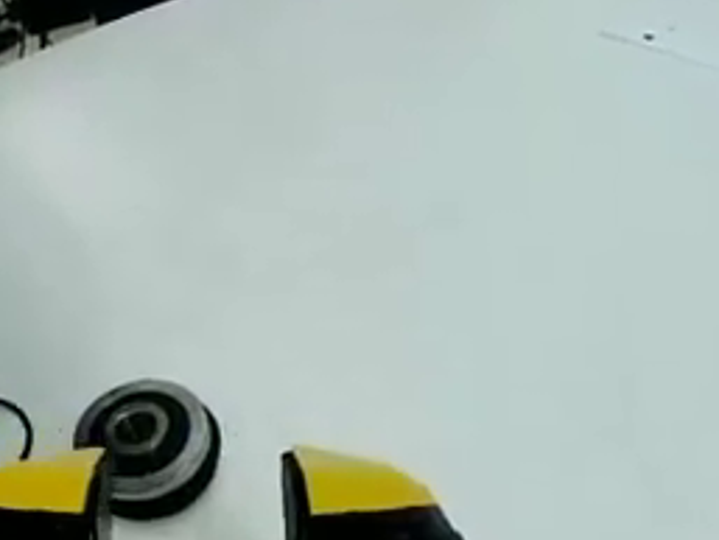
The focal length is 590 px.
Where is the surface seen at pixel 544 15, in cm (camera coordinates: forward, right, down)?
(45.5, 16.8, -20.2)

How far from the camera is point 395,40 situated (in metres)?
0.427

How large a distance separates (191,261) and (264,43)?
0.272 metres

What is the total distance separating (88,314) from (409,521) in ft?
0.589

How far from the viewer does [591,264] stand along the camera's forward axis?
0.750 feet

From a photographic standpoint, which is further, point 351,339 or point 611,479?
point 351,339

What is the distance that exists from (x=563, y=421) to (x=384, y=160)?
0.547 ft

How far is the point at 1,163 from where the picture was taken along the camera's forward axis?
32.9 cm

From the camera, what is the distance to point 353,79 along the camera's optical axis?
37.9 centimetres

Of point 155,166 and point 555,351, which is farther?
point 155,166

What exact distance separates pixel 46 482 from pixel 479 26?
447 mm

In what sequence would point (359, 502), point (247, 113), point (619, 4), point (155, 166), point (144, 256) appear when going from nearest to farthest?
point (359, 502) → point (144, 256) → point (155, 166) → point (247, 113) → point (619, 4)

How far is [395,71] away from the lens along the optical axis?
0.383 metres

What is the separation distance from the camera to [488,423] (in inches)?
7.05

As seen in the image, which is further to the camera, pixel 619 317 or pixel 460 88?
pixel 460 88

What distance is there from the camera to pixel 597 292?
0.217m

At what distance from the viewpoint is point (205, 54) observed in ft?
1.458

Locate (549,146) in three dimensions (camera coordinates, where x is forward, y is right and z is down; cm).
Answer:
(29.6, 10.2, -5.9)

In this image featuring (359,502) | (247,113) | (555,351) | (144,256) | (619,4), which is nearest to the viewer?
(359,502)

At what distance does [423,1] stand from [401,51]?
12.7cm

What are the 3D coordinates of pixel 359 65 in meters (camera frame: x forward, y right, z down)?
(0.397, 0.004, -0.140)

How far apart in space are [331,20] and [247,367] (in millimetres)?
370

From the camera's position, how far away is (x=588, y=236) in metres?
0.242
